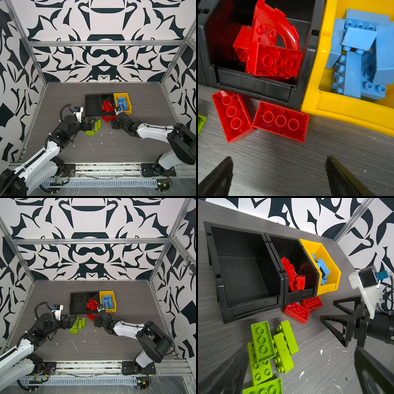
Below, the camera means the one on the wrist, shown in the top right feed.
Q: Give the straight-line distance between the curved arch @ [288, 33] and the tool tip.
A: 0.154 metres
Q: Going 0.07 metres along the direction the fingers point: short of the yellow bin @ [351, 108] still? Return a boolean.
A: false
Q: Figure out whether the yellow bin @ [351, 108] lies left or right of the hand.
A: right
Q: Using the camera on my hand, how far up or down is the yellow bin @ [351, 108] from where I point?
A: up by 0.025 metres
